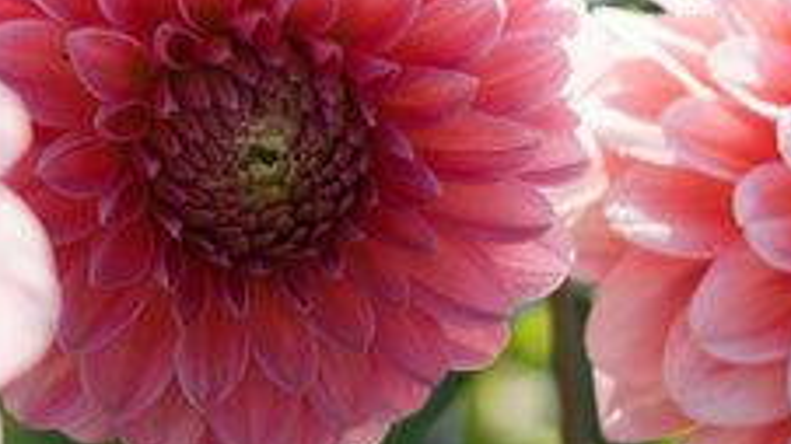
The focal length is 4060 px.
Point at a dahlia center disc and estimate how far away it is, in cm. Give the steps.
Pixel: (260, 155)
Edge pixels: (239, 43), (281, 263)
Span in pixels = sqrt((281 - 239)^2 + (263 - 43)^2) = 224 px
True span: about 2.9 cm
Depth = focal length * true span / span in pixels = 4060 * 2.9 / 224 = 52.6 cm
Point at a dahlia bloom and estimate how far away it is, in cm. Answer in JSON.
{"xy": [264, 85], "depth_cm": 52.6}
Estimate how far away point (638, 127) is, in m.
0.544
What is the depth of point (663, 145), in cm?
54.4
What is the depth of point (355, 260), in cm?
53.3
